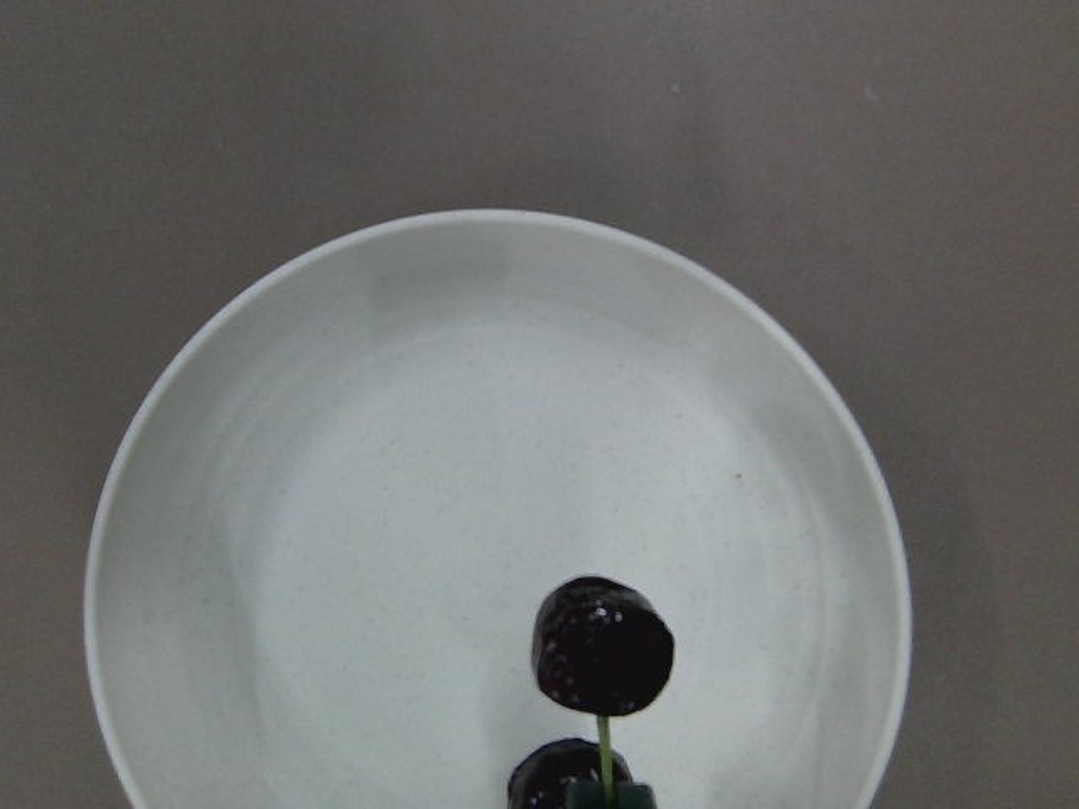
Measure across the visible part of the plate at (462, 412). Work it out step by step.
Physical size ≈ 18.9 cm
Edges: (98, 509), (891, 509)
Size in pixels = 891 - 98 = 793 px
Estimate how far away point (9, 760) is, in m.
0.219
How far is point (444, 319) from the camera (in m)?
0.207
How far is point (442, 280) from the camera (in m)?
0.201
